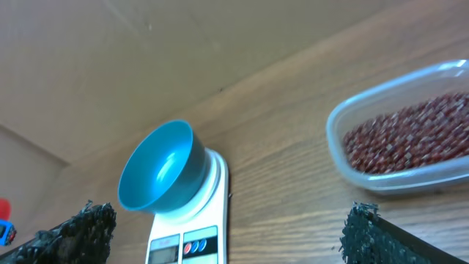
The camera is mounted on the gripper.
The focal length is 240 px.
<question>From the gripper's fingertips, is the white scale at x=187, y=235 at most 20 cm away in a straight line? Answer in JSON.</question>
<answer>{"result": false}</answer>
<question>vertically in the picture, does the white scale at x=187, y=235 go down or up to reach the blue bowl at x=163, y=173? Answer in JSON.</question>
<answer>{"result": "up"}</answer>
<question>As the picture shows it, must the blue bowl at x=163, y=173 be moved right or left so that it lines up with the unmoving gripper? Answer in JSON.</question>
<answer>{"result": "right"}</answer>
